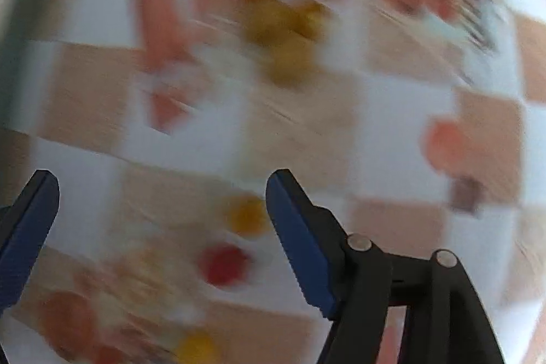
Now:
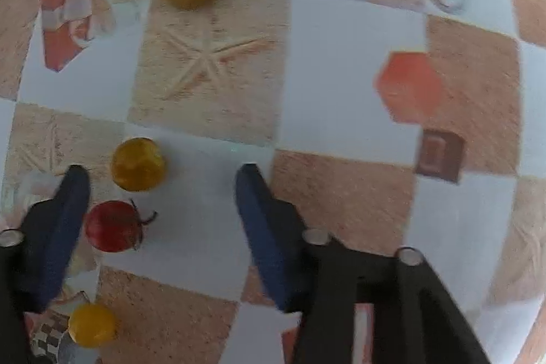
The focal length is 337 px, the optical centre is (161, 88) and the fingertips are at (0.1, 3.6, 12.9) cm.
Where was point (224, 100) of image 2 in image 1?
[311, 161]
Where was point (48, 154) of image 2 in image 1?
[158, 207]
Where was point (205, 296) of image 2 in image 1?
[292, 321]
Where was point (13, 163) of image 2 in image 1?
[120, 216]
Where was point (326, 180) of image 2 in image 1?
[384, 219]
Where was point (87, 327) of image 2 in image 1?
[188, 354]
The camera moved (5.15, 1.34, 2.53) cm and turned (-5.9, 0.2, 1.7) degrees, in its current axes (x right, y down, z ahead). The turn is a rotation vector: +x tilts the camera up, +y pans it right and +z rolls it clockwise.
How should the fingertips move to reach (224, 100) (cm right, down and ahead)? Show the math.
In image 1: (311, 161)
Lens distortion: too large to triangulate
Depth by eye ≈ 13.3 cm
Right of the camera = (x - centre x) × depth / focal length = (224 - 161) × 13.3 / 337 = 2.5 cm
Down from the camera = (y - centre y) × depth / focal length = (100 - 88) × 13.3 / 337 = 0.5 cm
From the fingertips = (right, down, depth) - fingertips = (2.5, 0.5, 13.3) - (0.1, 3.6, 12.9) = (2.4, -3.1, 0.4) cm
Would closing now pinch that exact spot? no
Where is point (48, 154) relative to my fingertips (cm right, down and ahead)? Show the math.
In image 1: (158, 207)
Lens distortion: small
Without the rotation = (158, 207) rotated by (5.9, -0.2, -1.7) degrees = (160, 169)
Disparity in x = 160 - 48 = 112 px
Pixels from centre = 160 - 161 = -1 px
Depth = (focal length × move right - pixels from centre × move ahead) / disparity = (337 × 5.15 - (-1) × 2.53) / 112 = (1735.55 - (-2.53)) / 112 = 1738.08 / 112 = 15.5 cm
Right of the camera ≈ -5.4 cm
Down from the camera ≈ 3.2 cm
From the fingertips = (right, down, depth) - fingertips = (-5.4, 3.2, 15.5) - (0.1, 3.6, 12.9) = (-5.5, -0.4, 2.6) cm
Would closing now pinch that exact spot? no
